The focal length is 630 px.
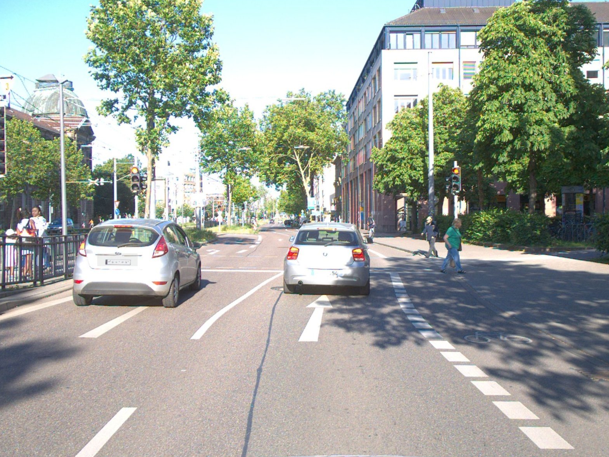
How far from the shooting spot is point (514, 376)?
6295mm

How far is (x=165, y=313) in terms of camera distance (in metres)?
10.2

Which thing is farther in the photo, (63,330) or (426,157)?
(426,157)

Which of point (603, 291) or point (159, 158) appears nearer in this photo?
point (603, 291)

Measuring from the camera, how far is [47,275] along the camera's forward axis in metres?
13.5

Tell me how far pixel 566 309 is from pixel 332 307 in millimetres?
4003

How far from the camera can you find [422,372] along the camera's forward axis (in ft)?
21.7

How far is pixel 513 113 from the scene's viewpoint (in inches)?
1094

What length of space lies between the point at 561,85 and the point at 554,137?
2.73 metres

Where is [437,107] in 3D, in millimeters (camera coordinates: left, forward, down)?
(-9550, 44665, -8299)

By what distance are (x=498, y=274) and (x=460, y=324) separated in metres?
8.03

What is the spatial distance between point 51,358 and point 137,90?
20457 mm

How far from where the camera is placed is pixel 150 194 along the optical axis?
91.1 feet

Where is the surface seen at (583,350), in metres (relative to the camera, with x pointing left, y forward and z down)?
(-3.46, 7.64, 1.44)

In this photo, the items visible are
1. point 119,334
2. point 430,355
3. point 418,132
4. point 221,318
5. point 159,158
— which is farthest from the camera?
point 418,132

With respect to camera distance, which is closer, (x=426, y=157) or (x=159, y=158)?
(x=159, y=158)

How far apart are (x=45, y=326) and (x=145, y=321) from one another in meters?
1.36

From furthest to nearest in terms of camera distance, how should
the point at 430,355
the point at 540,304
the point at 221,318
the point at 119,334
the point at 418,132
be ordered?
the point at 418,132 → the point at 540,304 → the point at 221,318 → the point at 119,334 → the point at 430,355

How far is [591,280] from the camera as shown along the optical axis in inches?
579

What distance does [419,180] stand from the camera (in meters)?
43.6

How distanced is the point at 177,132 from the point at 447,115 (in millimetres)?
21946

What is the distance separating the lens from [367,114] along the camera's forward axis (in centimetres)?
7894

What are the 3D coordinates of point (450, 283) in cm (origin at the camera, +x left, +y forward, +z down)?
(-351, 1493, 127)
